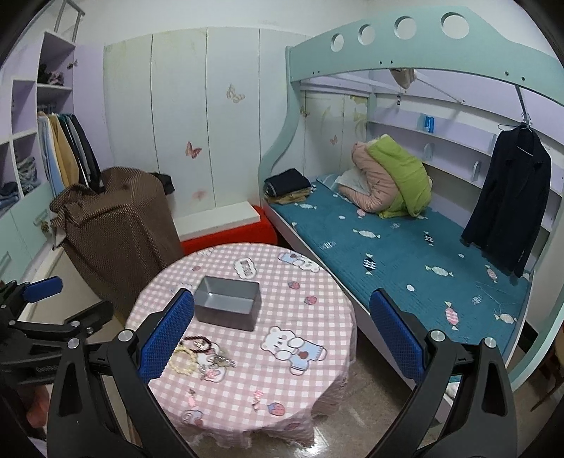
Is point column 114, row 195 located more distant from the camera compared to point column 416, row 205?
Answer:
no
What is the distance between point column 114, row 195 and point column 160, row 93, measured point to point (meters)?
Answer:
0.807 m
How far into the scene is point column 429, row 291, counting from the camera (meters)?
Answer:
0.814 m
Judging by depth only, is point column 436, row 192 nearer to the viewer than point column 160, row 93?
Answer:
no
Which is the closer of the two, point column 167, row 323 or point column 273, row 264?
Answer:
point column 167, row 323
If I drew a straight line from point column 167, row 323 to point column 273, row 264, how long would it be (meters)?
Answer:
0.554 m
